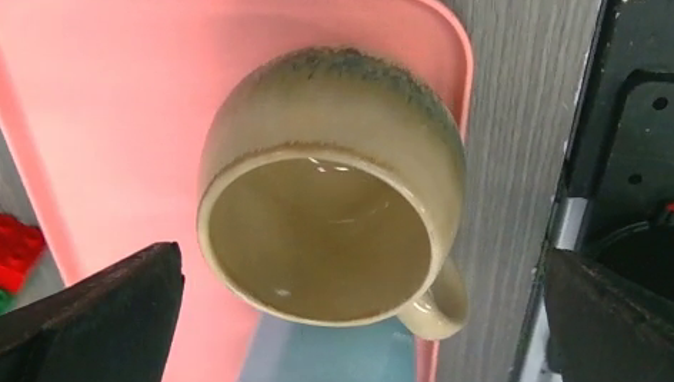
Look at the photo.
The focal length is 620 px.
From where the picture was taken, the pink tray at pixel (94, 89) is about 29.8cm away.
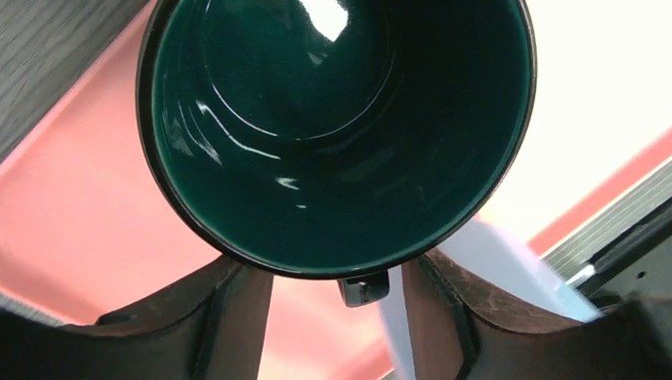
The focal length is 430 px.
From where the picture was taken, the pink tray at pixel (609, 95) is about 20.9cm away.
